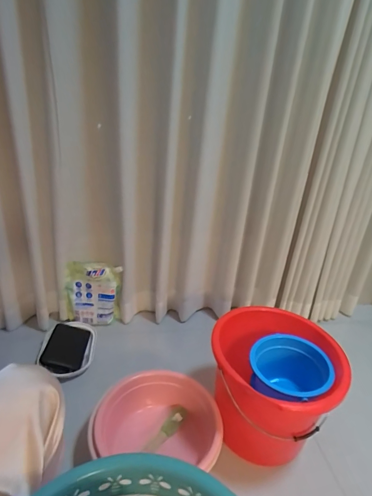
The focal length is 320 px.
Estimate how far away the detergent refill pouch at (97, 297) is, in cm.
120.9
